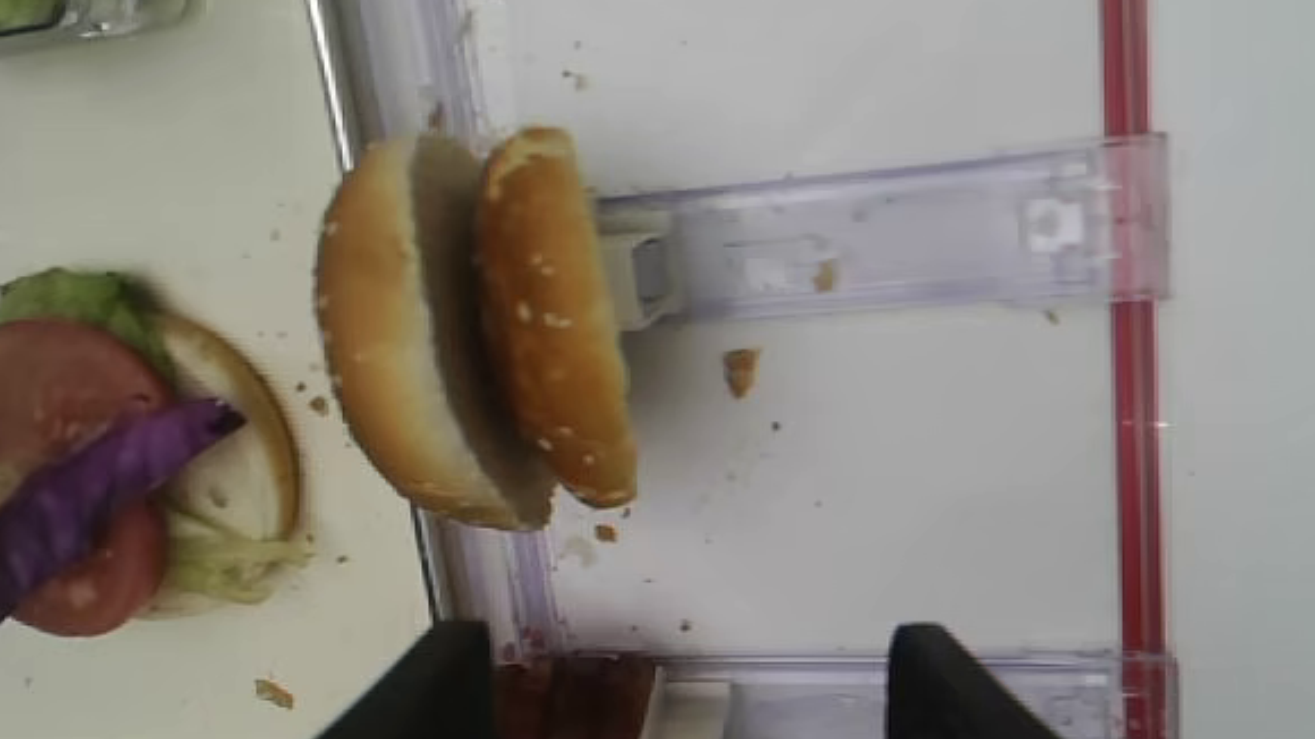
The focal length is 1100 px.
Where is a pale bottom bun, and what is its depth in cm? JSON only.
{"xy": [397, 304], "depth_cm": 20.5}
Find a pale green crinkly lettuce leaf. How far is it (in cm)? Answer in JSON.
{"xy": [105, 302], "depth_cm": 30.1}
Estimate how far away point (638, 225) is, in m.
0.28
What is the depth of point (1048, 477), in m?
0.28
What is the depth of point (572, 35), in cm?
27.7
